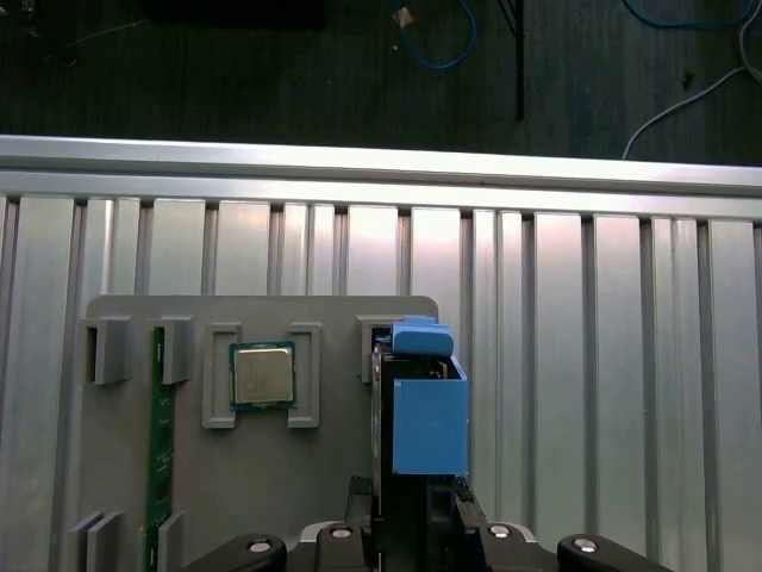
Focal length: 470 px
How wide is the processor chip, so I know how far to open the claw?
3.5 cm.
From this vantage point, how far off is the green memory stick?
24.7 cm.
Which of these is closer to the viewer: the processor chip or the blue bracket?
The blue bracket.
